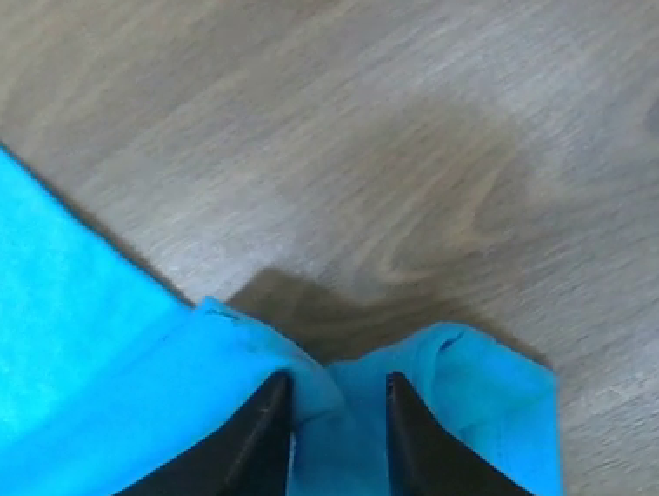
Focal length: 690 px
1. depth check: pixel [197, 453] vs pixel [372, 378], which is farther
Pixel [372, 378]
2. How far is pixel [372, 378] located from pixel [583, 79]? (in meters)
0.085 metres
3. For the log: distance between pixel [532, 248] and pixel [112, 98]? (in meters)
0.112 metres
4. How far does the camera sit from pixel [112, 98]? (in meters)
0.178 metres
